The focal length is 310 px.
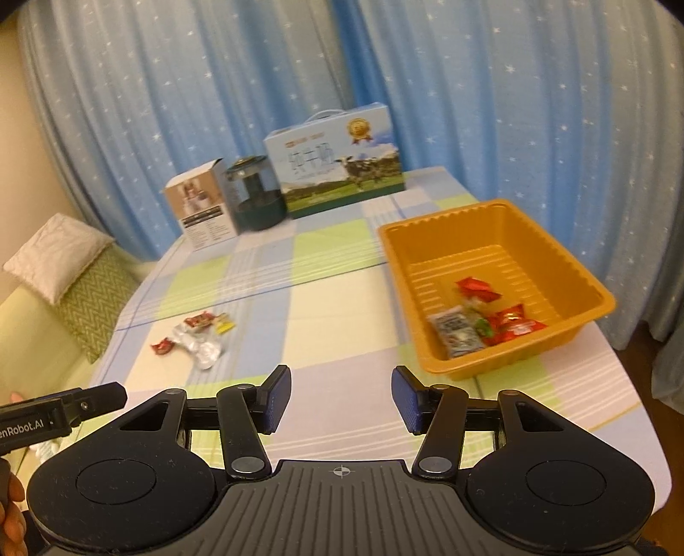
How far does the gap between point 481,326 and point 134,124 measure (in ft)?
4.42

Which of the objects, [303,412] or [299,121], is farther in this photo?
[299,121]

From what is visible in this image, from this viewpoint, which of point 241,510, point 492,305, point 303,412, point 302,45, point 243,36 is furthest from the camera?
point 243,36

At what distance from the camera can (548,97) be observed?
0.59m

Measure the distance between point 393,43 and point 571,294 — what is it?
708mm

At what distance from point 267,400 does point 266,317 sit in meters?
0.38

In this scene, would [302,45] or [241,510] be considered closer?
[241,510]

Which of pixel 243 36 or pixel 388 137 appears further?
pixel 243 36

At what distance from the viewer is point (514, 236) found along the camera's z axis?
1.345 ft

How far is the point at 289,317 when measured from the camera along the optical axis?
17.92 inches

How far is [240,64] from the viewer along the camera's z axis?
72.8cm

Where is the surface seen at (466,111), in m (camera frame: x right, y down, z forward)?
(0.327, -0.481, 0.691)

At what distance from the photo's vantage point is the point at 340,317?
1.402 ft

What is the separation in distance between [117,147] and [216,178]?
0.84 meters

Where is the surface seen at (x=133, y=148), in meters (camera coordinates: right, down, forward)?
(-0.863, -0.617, 1.028)

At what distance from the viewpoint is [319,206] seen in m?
0.70

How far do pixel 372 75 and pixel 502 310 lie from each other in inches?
28.86

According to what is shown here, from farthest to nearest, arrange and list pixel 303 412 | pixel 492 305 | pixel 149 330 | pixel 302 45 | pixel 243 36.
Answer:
1. pixel 243 36
2. pixel 302 45
3. pixel 149 330
4. pixel 492 305
5. pixel 303 412

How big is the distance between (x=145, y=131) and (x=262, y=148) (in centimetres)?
50.5

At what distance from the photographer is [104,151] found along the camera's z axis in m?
1.01

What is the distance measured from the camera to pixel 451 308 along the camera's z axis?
0.35m

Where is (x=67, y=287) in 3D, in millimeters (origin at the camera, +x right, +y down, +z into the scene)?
(-1085, -36, 929)

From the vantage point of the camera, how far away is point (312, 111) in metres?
0.72
